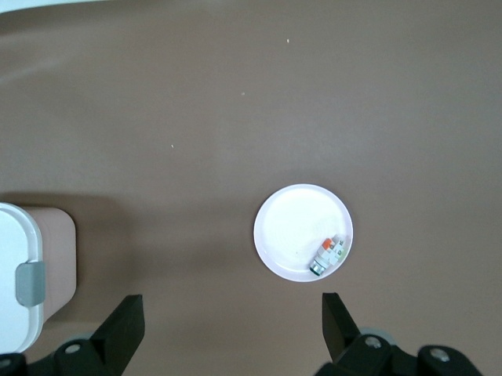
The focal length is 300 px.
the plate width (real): 18.4 centimeters.
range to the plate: 58.1 centimeters.
